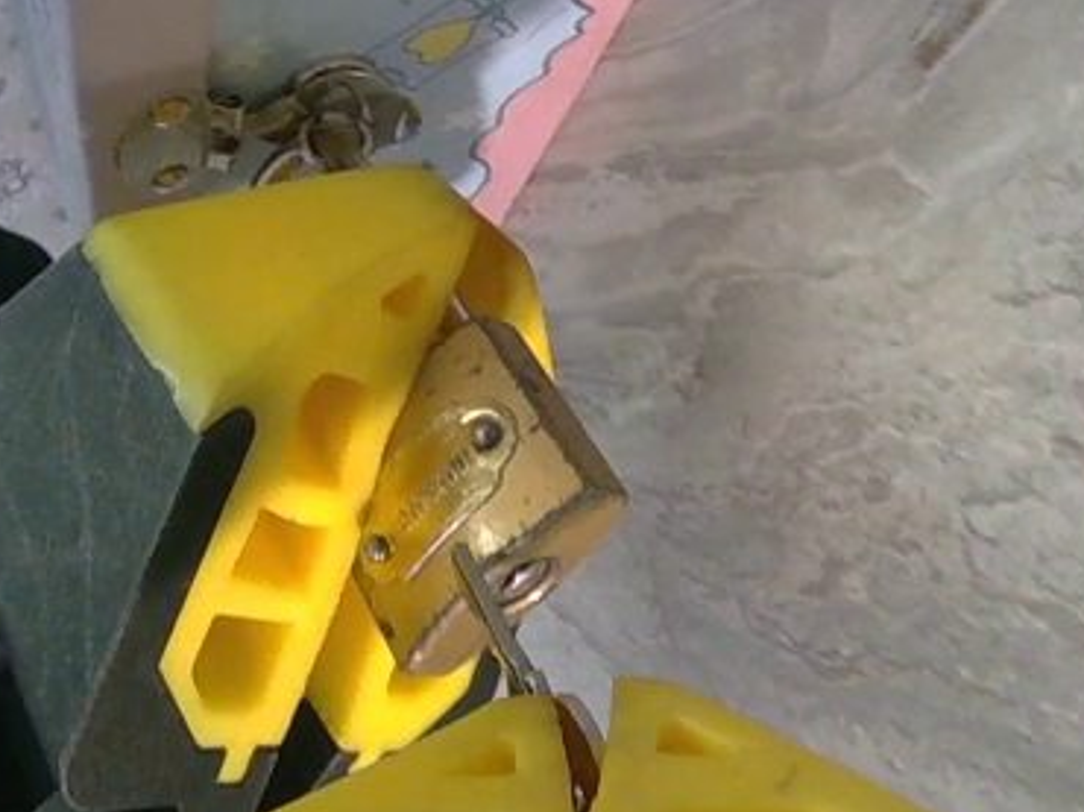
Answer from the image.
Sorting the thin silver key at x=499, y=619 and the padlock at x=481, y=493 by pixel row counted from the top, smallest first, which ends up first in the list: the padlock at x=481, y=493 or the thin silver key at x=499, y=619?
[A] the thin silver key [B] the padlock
B
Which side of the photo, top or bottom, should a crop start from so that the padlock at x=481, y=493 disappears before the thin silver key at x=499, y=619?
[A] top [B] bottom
A
